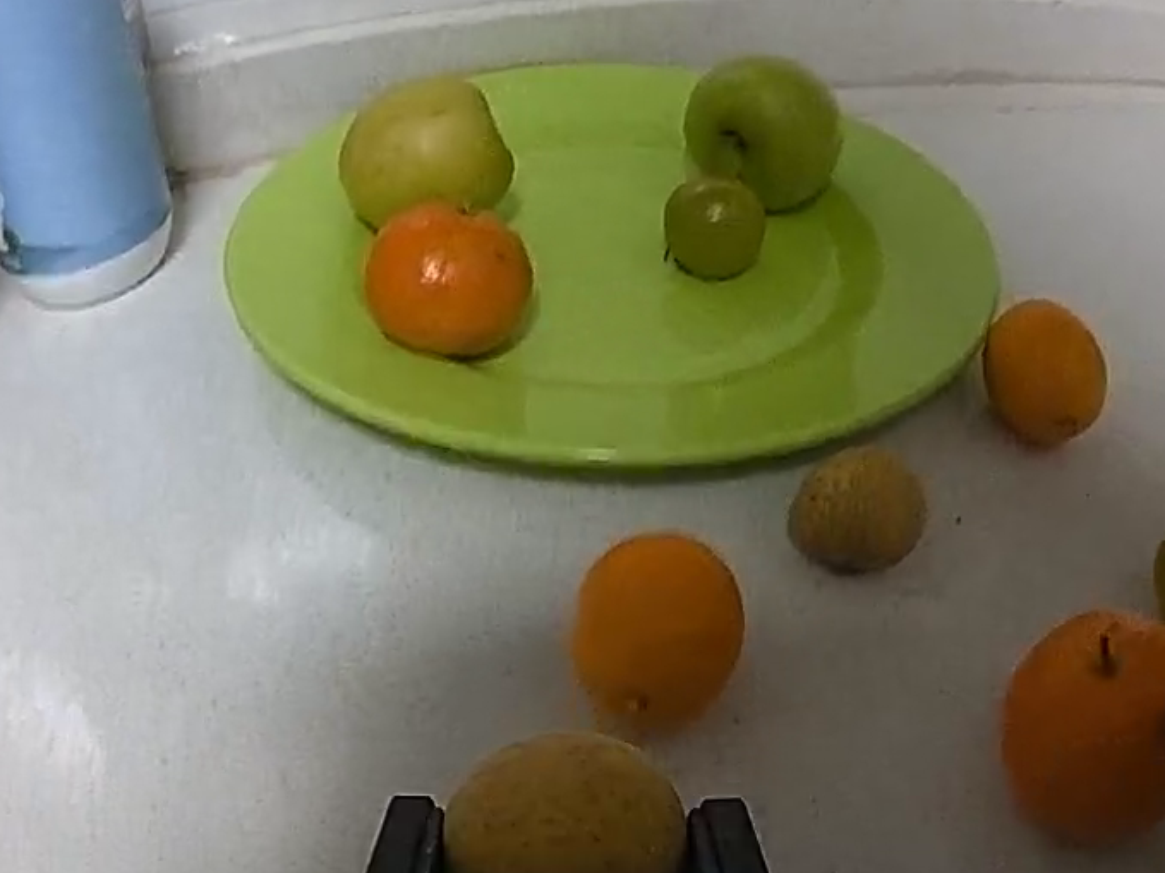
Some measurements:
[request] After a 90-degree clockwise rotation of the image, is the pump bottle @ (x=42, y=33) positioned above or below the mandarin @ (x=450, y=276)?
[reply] Above
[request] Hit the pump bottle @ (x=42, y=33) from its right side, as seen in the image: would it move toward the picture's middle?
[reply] No
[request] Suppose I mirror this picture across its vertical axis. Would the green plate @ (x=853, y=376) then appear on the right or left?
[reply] Left
